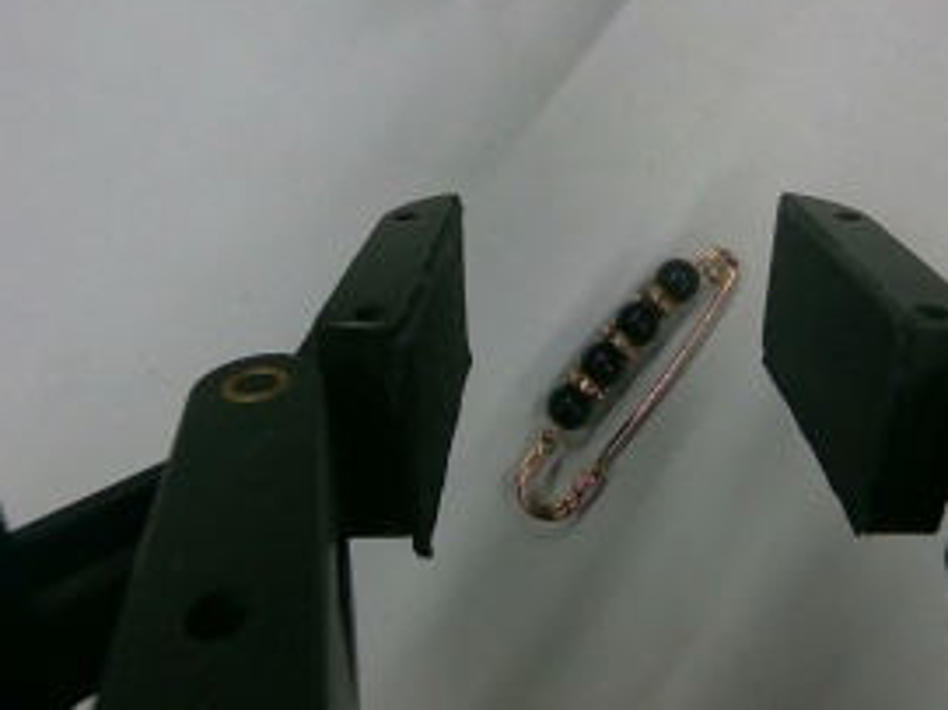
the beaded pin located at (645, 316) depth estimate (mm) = 129
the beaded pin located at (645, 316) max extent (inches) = 2
